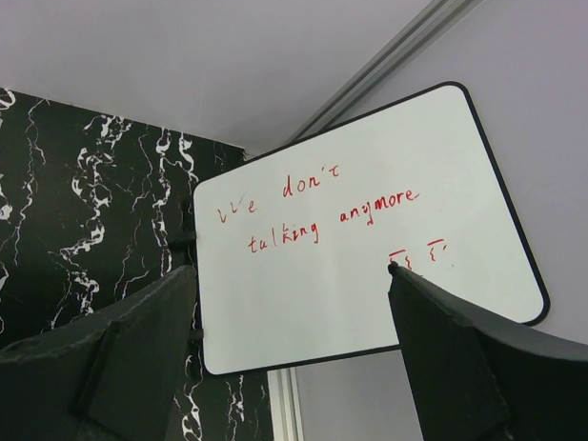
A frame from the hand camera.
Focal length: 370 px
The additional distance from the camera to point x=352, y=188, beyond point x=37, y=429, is 42 cm.
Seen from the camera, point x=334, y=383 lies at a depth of 57 cm.
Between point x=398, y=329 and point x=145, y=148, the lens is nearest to point x=398, y=329.
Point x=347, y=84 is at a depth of 59 cm.
